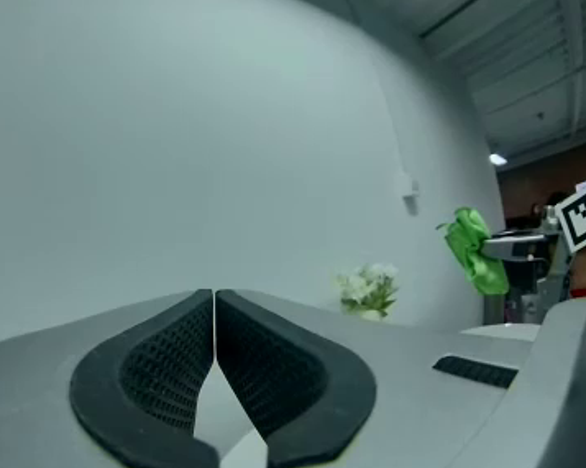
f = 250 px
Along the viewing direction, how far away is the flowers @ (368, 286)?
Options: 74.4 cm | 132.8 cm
74.4 cm
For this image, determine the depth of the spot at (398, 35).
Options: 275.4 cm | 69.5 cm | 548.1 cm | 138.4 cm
138.4 cm
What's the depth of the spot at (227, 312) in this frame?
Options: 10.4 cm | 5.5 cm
10.4 cm
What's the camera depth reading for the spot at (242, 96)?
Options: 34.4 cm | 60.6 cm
60.6 cm
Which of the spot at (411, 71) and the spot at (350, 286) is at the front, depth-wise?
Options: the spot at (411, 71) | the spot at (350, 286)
the spot at (350, 286)
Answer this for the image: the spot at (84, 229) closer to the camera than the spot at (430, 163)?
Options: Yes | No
Yes
